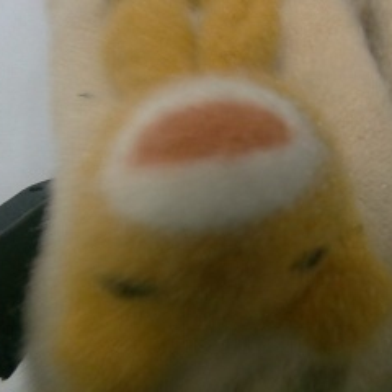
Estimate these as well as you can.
Input: dist the surface at (24,185) to the surface at (23,17)? [mm] Just the number.
Output: 58
Input: Please give distance of the surface at (18,15) from the surface at (22,146). [mm] Just the number.
Output: 47
Input: What is the distance between the camera and the surface at (18,15)? [mm] Just the number.
Output: 126
Input: How far does the surface at (22,146) lie from the point of view of this shot? [mm] Just the number.
Output: 116
Input: Estimate how far from the lens the surface at (23,17) is. [mm] Just the number.
Output: 126
